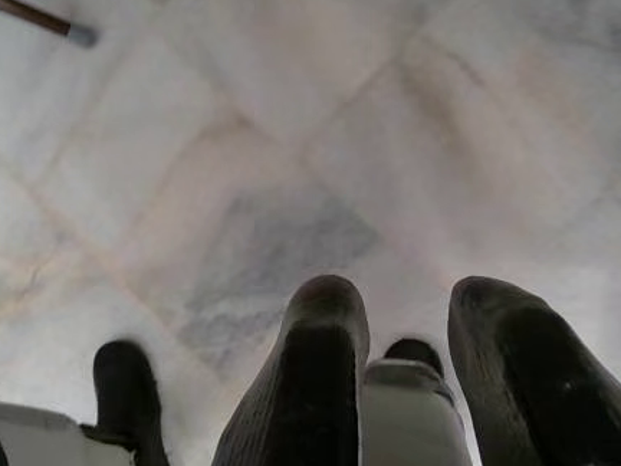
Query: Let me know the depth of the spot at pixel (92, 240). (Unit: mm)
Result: 751 millimetres.
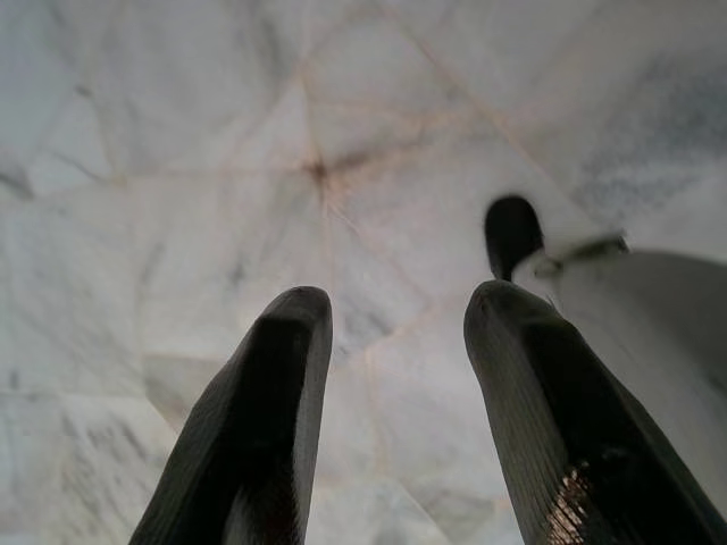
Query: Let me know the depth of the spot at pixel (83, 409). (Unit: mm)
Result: 952 millimetres.
